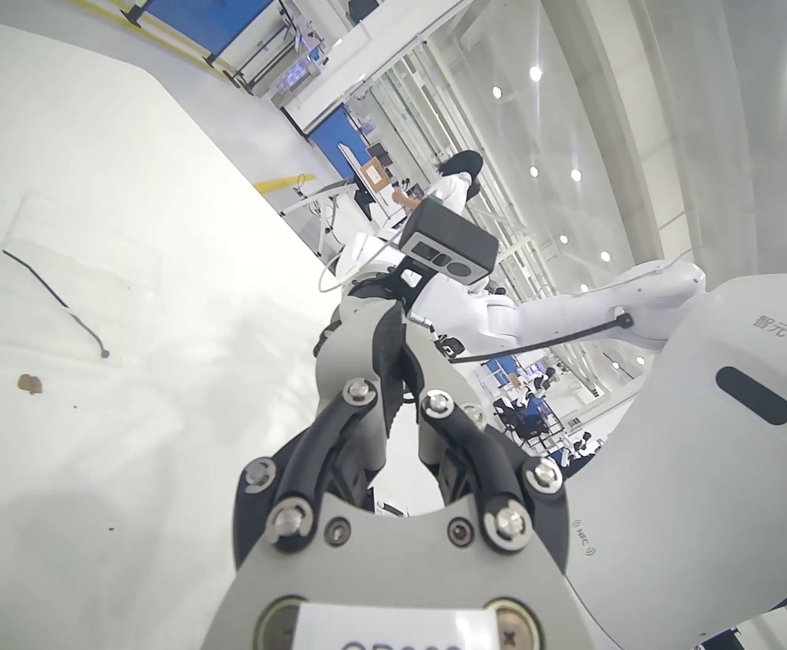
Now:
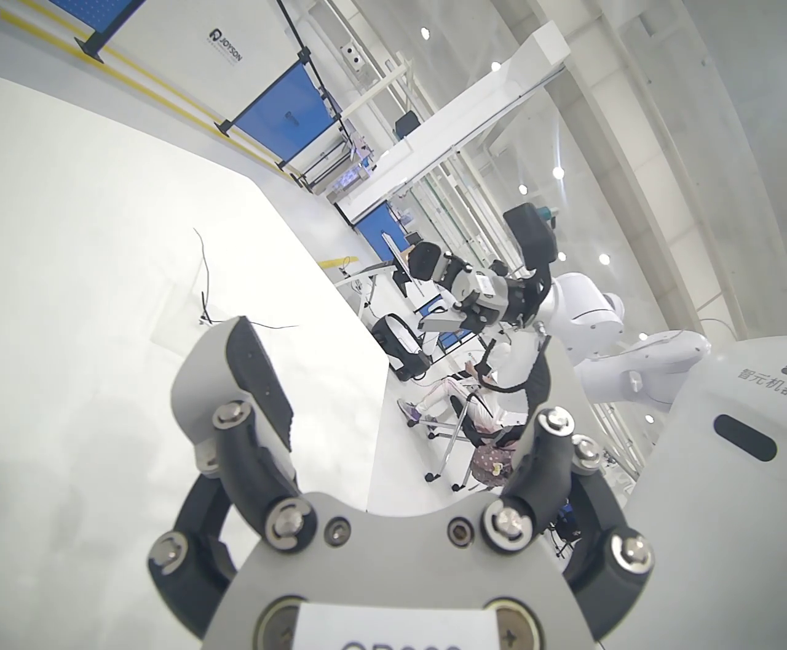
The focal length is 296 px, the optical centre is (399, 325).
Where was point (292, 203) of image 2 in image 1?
[228, 109]
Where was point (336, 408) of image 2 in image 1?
[288, 372]
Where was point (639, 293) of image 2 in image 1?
[607, 212]
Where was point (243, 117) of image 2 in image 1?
[157, 1]
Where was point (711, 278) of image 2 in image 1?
[678, 197]
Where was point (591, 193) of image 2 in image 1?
[568, 99]
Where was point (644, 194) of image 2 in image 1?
[623, 102]
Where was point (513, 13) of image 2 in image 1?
out of view
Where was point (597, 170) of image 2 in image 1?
[576, 72]
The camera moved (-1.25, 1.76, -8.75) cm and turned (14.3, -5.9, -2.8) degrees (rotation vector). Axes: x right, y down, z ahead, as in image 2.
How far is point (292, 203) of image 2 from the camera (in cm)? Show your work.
In image 1: (228, 109)
Lens distortion: too large to triangulate
Estimated depth ≈ 358.7 cm
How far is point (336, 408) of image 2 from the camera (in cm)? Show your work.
In image 1: (288, 372)
Lens distortion: small
Corrected for the turn = (288, 372) rotated by (-14.3, 5.9, 2.8) degrees = (311, 444)
Parallax in y = 444 − 408 = 36 px
Pixels from centre = 444 − 325 = 119 px
Depth = (focal length × move down − pixels from centre × move ahead) / parallax = (296 × 1.76 − 119 × (-8.75)) / 36 = (520.96 − (-1041.25)) / 36 = 1562.21 / 36 = 43.4 cm
